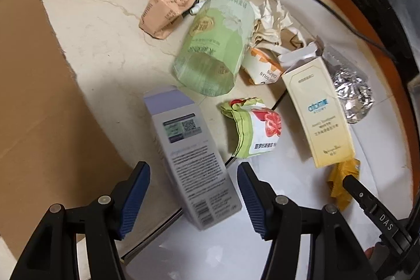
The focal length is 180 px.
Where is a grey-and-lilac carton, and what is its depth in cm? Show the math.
Location: (190, 154)
Opposite edges: (165, 165), (215, 144)
Size in the image = sqrt((215 - 165)^2 + (165 - 144)^2) = 54 px
Actual size: about 3.5 cm
Distance from the camera = focal length * actual size / size in the image = 180 * 3.5 / 54 = 11.7 cm
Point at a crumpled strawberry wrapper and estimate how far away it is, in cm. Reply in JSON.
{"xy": [253, 128], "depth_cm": 14.2}
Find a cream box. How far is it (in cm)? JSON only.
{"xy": [319, 111], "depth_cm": 15.1}
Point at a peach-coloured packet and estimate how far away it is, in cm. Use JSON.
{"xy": [164, 12], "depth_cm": 15.3}
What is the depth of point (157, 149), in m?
0.136
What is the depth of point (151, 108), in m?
0.118
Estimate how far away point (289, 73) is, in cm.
16.4
